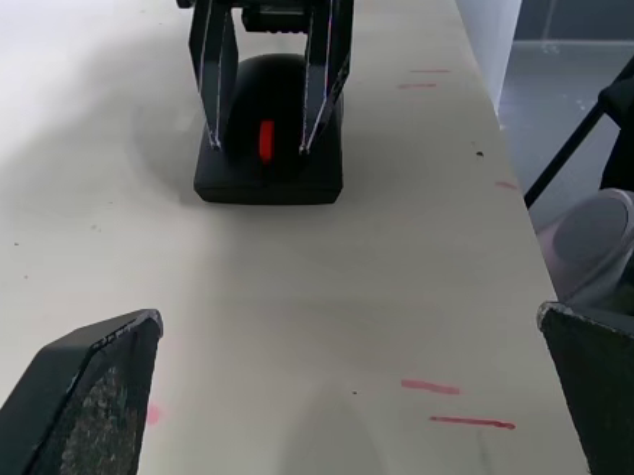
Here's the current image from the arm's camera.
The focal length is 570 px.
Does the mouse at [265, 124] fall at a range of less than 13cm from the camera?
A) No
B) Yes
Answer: A
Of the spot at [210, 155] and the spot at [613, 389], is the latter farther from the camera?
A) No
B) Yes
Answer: A
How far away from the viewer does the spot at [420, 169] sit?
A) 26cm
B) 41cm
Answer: A
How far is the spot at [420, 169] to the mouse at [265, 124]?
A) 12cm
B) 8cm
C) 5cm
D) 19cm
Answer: B
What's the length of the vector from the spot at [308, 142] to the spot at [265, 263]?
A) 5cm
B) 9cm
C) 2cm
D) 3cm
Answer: A
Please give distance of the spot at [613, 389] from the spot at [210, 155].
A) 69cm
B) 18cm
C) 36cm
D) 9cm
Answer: B
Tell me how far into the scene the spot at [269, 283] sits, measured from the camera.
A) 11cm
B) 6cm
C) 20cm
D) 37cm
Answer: C
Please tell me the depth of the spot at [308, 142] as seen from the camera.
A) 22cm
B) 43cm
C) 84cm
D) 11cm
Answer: A
